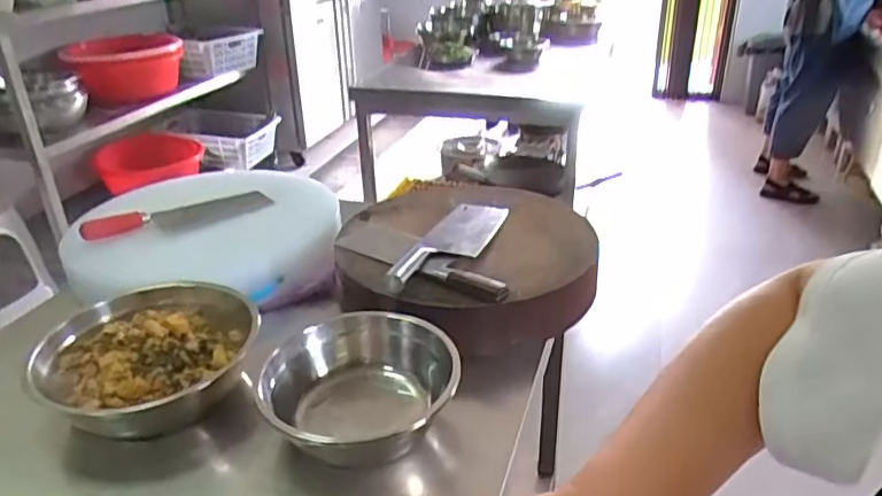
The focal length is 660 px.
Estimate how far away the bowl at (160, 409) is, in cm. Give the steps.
Edges: (28, 394), (260, 317)
Physical size ≈ 31.8 cm
Apparent size = √((260 - 28)² + (394 - 317)²) = 244 px
Depth = focal length × physical size / apparent size = 660 × 31.8 / 244 = 86.0 cm
